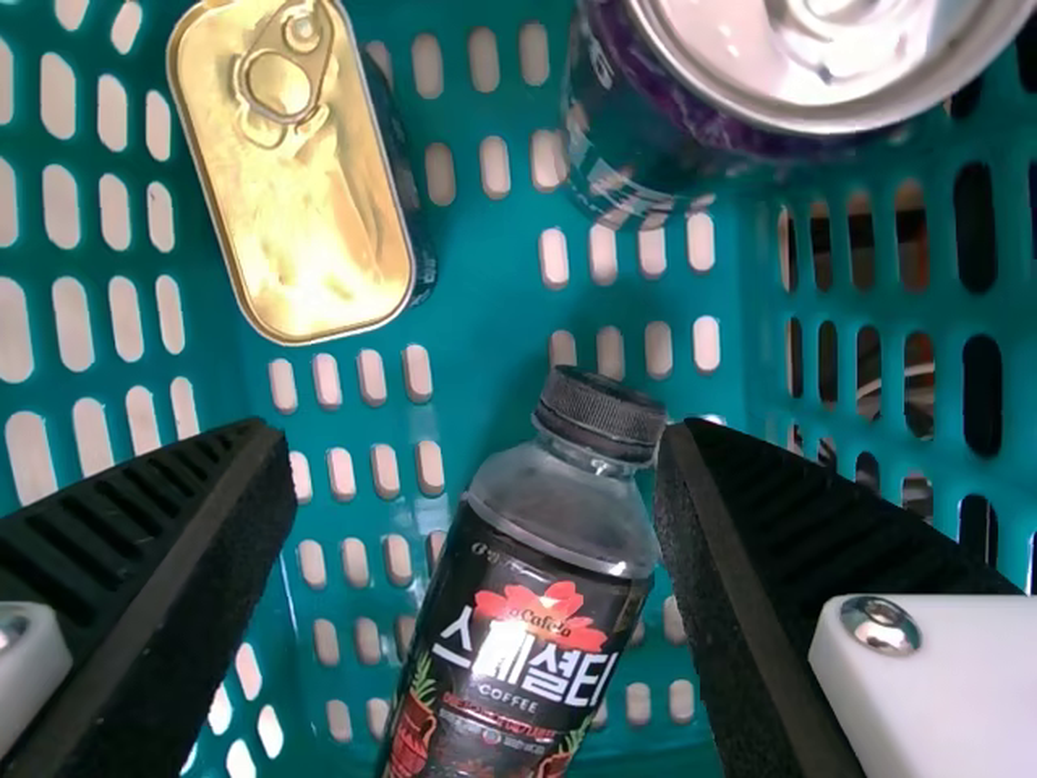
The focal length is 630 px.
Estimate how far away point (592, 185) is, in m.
0.166
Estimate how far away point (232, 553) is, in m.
0.094
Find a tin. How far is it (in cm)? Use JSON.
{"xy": [300, 179], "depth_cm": 18.4}
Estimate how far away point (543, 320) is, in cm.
23.7
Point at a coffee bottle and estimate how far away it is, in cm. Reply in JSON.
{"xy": [529, 624], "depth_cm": 18.2}
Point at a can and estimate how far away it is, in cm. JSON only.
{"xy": [843, 57], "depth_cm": 8.0}
